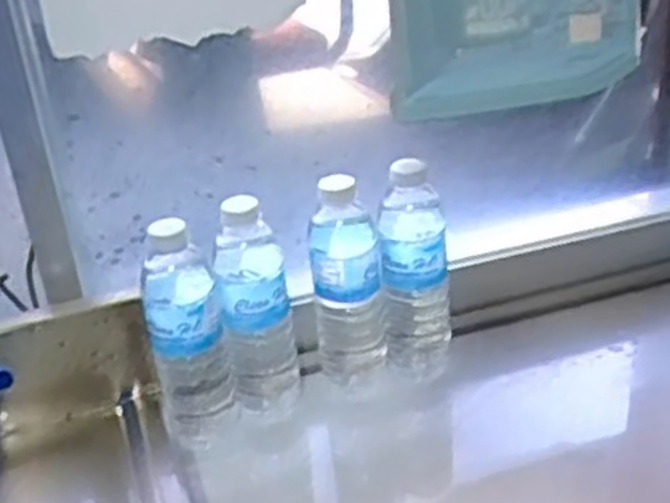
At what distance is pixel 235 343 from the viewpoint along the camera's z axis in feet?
2.585

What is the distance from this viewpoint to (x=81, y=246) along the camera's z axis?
774 millimetres

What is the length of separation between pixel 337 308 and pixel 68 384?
235mm

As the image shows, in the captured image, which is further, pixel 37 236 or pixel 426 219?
pixel 426 219

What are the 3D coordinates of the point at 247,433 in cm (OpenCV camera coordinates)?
(-7.7, 15.9, 82.3)

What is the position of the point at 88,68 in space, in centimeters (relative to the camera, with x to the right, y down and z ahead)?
(-18.8, -14.0, 71.3)

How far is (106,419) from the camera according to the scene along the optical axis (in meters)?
0.790

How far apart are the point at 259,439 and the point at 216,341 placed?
0.376 feet

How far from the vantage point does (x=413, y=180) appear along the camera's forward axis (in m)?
0.790

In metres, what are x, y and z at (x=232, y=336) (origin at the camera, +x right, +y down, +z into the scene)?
(-0.085, 0.071, 0.783)

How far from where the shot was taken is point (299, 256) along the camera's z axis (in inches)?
33.06

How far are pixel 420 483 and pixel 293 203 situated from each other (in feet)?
0.980

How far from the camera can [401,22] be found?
2.517 feet

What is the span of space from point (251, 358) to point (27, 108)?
275mm

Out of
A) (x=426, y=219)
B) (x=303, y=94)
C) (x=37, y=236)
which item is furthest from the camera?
(x=303, y=94)

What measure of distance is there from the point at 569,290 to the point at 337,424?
269 millimetres

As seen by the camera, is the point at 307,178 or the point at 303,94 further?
the point at 303,94

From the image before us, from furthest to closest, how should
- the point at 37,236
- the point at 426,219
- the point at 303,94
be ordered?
1. the point at 303,94
2. the point at 426,219
3. the point at 37,236

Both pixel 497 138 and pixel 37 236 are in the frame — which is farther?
pixel 497 138

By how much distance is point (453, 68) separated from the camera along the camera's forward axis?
2.625ft

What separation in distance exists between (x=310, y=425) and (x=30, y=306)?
273 millimetres

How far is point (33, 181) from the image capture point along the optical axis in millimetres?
741

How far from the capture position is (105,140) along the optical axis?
0.739 meters
